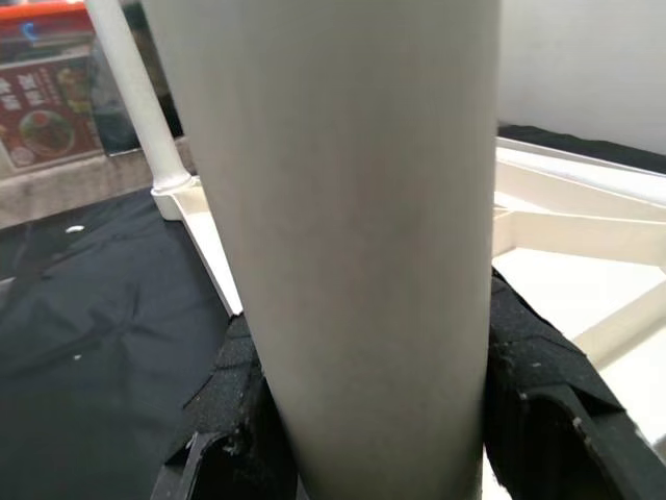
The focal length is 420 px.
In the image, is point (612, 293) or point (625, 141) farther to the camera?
point (625, 141)

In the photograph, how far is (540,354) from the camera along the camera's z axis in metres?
0.062

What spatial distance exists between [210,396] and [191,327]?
0.209 metres

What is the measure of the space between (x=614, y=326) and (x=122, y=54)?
1.605 feet

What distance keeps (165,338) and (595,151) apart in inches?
17.94

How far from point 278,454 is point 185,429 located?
0.015m

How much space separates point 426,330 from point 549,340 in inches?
0.97

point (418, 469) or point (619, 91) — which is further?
point (619, 91)

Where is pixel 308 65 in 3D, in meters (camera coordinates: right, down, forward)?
(-0.003, -0.019, 0.043)

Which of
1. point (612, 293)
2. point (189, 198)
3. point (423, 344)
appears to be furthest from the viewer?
point (189, 198)

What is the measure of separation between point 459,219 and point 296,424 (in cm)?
3.7

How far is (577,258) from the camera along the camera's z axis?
0.274 metres

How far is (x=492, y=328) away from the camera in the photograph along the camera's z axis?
6.8 cm

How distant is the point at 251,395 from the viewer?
6.3 centimetres

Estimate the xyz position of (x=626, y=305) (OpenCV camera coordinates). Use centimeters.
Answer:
(14.0, 2.8, 20.2)

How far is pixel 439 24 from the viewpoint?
0.141 ft

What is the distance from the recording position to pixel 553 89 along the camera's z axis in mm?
509

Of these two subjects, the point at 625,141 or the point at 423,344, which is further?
the point at 625,141

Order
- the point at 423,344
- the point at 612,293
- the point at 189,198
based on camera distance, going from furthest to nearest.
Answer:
1. the point at 189,198
2. the point at 612,293
3. the point at 423,344

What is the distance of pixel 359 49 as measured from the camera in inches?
1.67

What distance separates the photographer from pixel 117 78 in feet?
1.498

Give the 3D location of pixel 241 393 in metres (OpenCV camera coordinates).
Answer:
(-0.014, 0.022, 0.063)

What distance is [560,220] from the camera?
27.6cm
